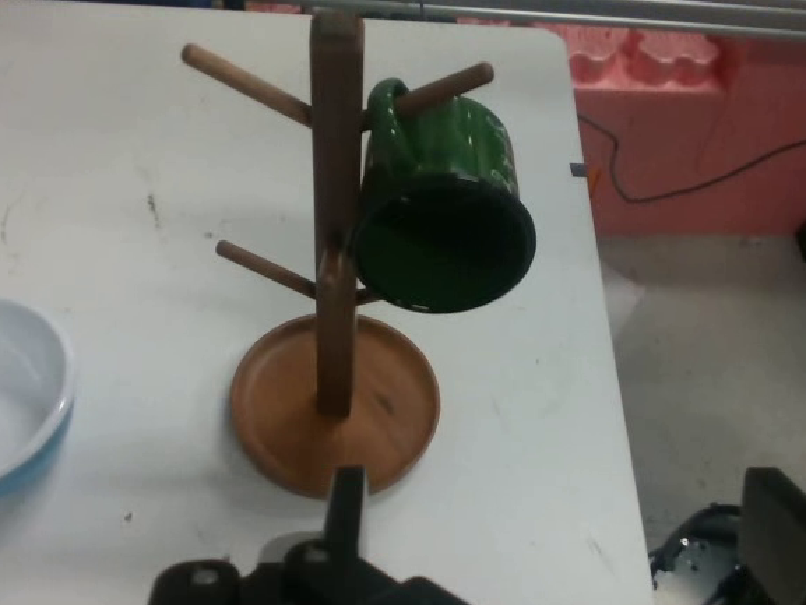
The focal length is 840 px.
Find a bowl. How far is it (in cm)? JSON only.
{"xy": [17, 354], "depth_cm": 58.0}
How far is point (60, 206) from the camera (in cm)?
70.8
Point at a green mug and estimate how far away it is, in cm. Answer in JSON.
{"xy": [443, 238], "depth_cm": 45.5}
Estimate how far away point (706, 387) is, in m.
1.31
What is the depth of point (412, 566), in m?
0.55
